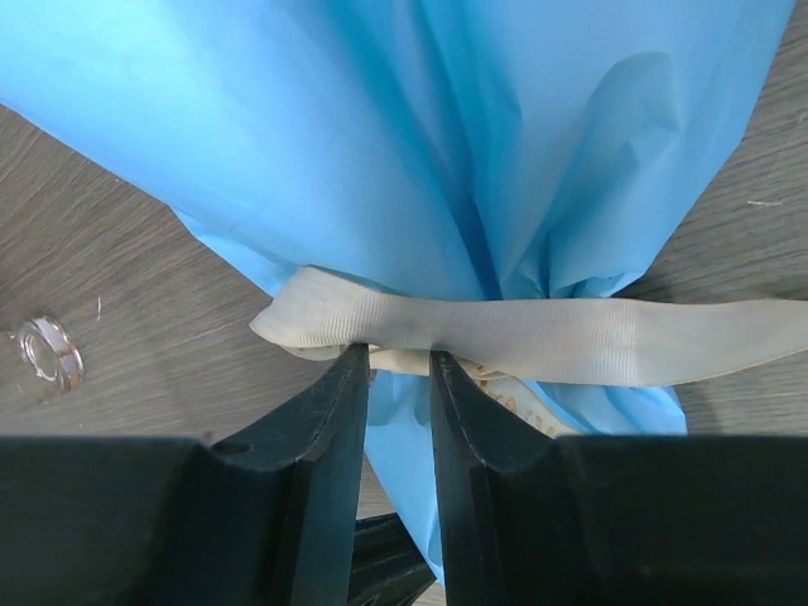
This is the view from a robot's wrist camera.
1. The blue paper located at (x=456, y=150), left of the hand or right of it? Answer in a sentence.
The blue paper is positioned to the gripper's right.
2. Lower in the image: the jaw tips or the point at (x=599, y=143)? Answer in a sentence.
The jaw tips are lower in the image.
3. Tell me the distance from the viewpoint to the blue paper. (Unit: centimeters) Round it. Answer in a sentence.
The distance from the camera to the blue paper is 14 centimetres.
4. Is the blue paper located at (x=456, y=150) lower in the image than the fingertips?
No.
